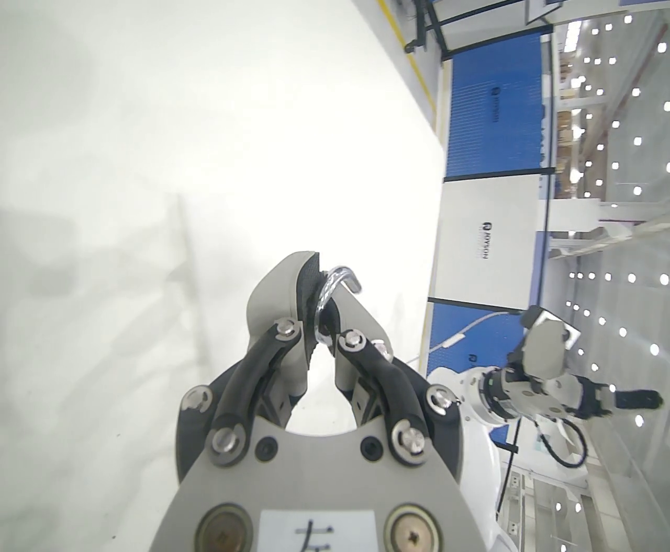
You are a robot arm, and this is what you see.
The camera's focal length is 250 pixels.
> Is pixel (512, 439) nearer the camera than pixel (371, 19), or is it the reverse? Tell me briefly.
Weighing pixel (512, 439) against pixel (371, 19) for camera distance, the nearer is pixel (371, 19).
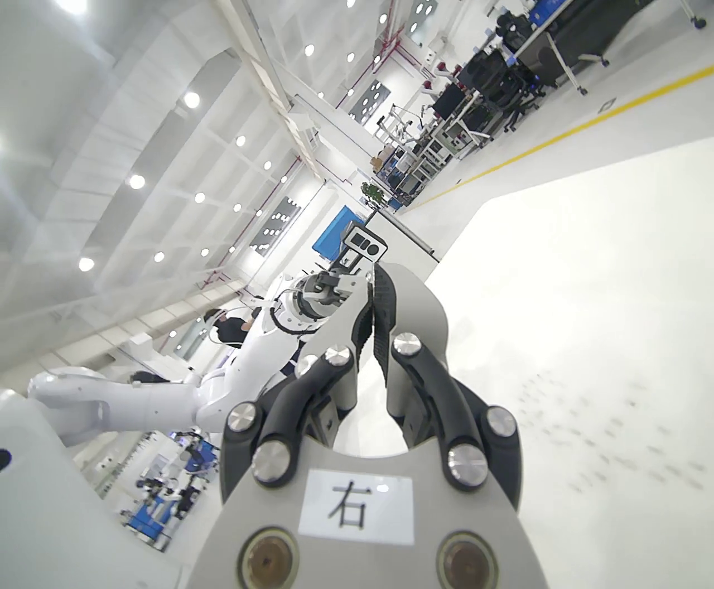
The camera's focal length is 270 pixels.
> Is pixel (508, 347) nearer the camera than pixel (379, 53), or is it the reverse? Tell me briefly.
Weighing pixel (508, 347) against pixel (379, 53) for camera distance, the nearer is pixel (508, 347).
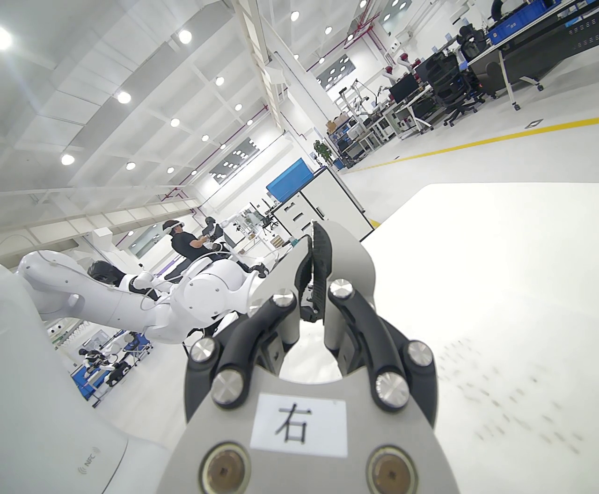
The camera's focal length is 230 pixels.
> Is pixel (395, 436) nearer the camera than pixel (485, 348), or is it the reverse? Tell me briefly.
Weighing pixel (395, 436) against pixel (485, 348) for camera distance, the nearer is pixel (395, 436).
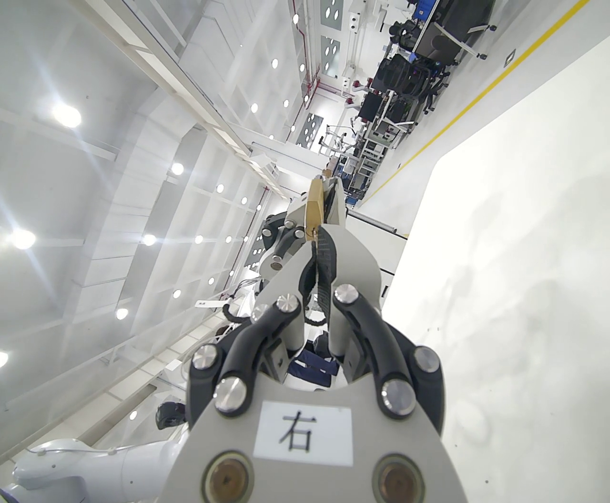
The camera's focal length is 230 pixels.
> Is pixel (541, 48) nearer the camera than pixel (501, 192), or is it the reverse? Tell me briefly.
Weighing pixel (541, 48) against pixel (501, 192) for camera distance, the nearer is pixel (501, 192).
